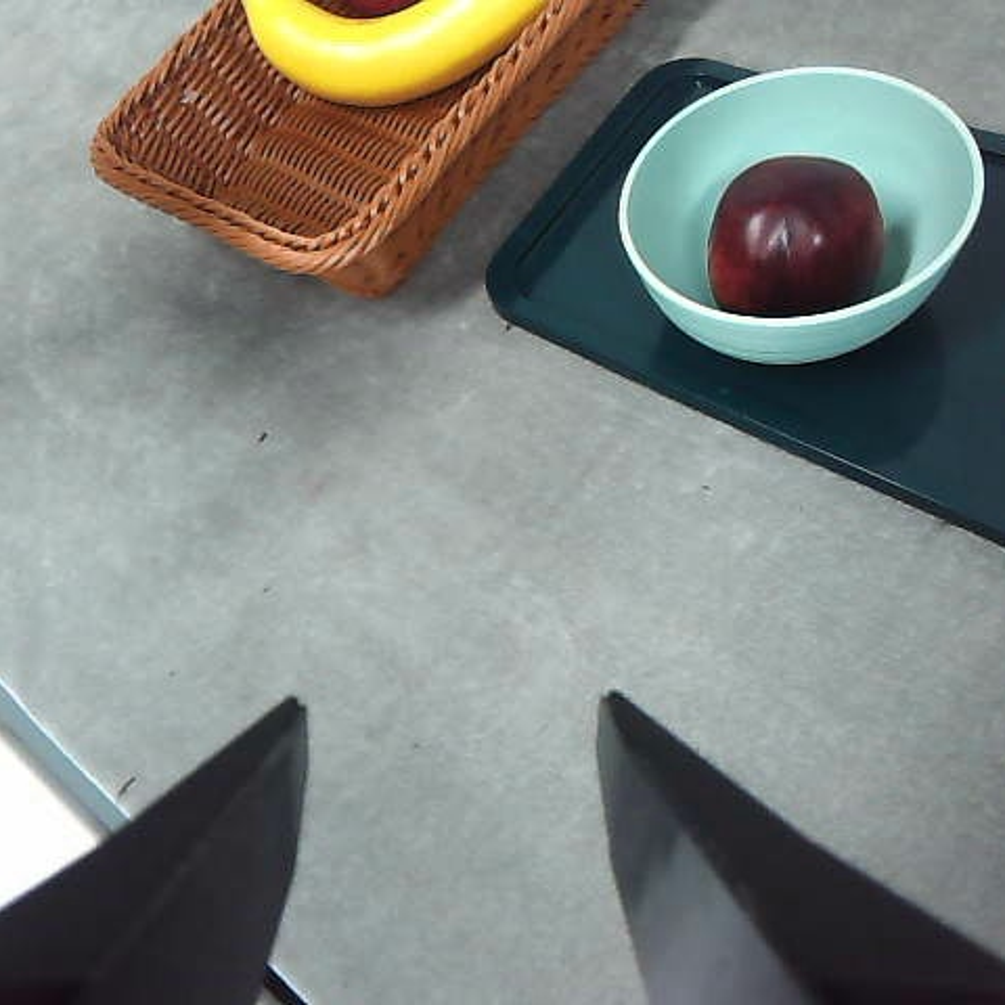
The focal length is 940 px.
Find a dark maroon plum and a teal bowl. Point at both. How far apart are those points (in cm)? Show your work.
Dark maroon plum: pixel (798, 235), depth: about 32.8 cm
Teal bowl: pixel (666, 164), depth: about 37.1 cm
Offset in the image plane: about 5.4 cm
Depth offset = 37.1 - 32.8 = 4.3 cm
Straight-line distance = sqrt(offset in the image plane^2 + depth offset^2) = sqrt(5.4^2 + 4.3^2) = 6.9 cm
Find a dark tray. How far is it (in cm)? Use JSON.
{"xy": [995, 396], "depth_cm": 33.6}
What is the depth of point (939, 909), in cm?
27.2
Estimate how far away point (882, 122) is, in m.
0.353
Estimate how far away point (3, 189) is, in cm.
58.6
